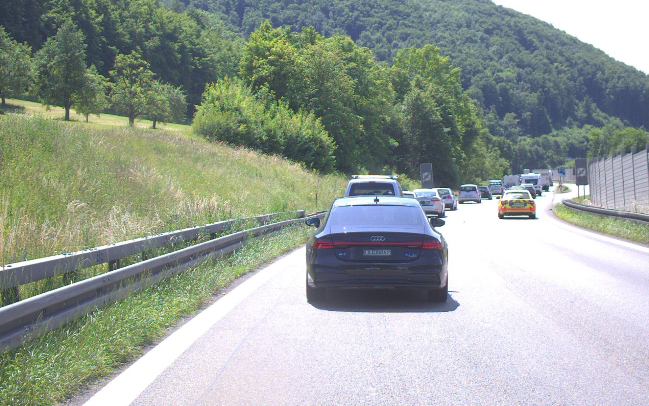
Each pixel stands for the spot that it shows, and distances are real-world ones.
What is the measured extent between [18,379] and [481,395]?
133 inches

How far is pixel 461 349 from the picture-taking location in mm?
11204

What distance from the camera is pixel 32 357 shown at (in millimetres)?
7377

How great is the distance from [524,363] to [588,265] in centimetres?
1352

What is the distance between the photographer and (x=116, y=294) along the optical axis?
37.2 feet

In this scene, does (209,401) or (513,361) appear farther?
(513,361)

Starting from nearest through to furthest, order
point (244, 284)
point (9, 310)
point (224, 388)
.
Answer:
point (9, 310)
point (224, 388)
point (244, 284)

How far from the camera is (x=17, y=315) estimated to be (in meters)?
7.95

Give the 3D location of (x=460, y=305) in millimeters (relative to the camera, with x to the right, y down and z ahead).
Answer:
(1811, 1382, 15135)

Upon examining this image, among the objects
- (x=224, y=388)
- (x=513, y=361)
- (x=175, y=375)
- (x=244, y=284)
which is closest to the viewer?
(x=224, y=388)

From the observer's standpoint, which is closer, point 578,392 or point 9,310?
point 9,310

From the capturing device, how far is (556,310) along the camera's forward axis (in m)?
14.7

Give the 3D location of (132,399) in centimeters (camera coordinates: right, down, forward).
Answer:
(-138, 144, 841)

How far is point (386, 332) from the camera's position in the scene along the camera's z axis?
12.4 meters

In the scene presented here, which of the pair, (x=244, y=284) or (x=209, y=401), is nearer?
(x=209, y=401)

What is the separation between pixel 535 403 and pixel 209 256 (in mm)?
10000

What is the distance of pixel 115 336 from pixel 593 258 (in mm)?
17758

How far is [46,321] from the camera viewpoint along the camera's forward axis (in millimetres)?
8925

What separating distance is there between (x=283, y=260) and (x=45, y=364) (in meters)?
16.2

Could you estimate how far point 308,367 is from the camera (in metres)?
10.0

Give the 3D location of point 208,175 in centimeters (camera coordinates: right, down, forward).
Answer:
(-487, -101, 4967)

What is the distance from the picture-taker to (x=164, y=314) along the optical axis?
11413 mm

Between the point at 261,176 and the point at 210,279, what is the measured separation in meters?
41.9
